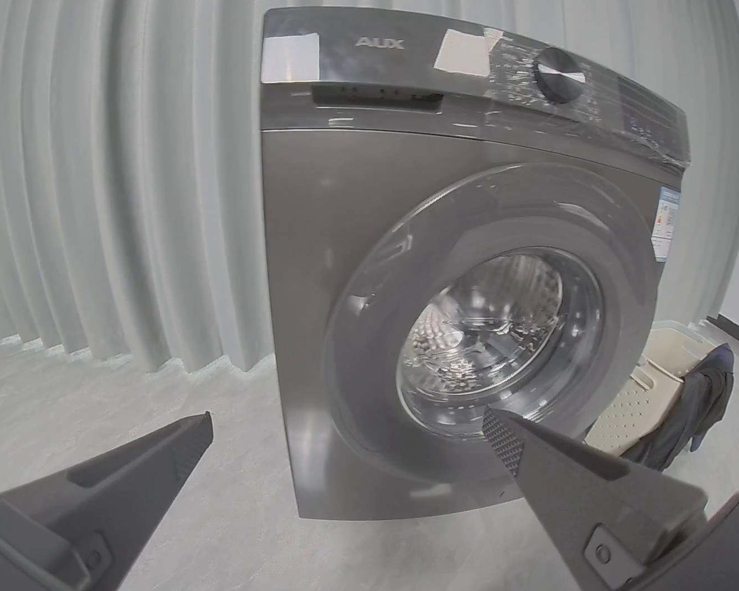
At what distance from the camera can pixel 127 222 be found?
0.681m

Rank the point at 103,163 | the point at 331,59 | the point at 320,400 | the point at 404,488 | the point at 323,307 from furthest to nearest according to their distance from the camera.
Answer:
the point at 103,163
the point at 404,488
the point at 320,400
the point at 323,307
the point at 331,59

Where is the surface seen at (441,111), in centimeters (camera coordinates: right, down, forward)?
(7.0, -16.7, 23.3)

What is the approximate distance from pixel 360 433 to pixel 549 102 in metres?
0.438

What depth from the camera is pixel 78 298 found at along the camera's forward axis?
717 millimetres

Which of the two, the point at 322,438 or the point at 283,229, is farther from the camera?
the point at 322,438

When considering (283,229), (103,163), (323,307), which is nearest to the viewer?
(283,229)

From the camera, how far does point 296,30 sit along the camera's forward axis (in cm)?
19.0

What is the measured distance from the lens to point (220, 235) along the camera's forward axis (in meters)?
0.746

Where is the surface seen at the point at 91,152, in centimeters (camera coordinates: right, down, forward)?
(-84.6, -42.6, 58.3)

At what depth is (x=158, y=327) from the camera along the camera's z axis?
0.860 m

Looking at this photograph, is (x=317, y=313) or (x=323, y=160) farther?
(x=317, y=313)

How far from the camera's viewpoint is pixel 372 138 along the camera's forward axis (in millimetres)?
241

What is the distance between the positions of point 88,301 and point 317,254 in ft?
3.392

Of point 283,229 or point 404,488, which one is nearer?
point 283,229

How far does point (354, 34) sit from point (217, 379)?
3.326 feet

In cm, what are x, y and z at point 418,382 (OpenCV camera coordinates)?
(7.7, 13.5, 44.1)

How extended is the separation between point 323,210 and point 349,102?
0.104m

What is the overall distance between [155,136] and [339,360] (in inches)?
31.31

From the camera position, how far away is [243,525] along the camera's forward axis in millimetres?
496

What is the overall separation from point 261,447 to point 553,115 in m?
0.880

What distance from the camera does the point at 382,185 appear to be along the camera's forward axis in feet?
0.859

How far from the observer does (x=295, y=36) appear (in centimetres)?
19.1
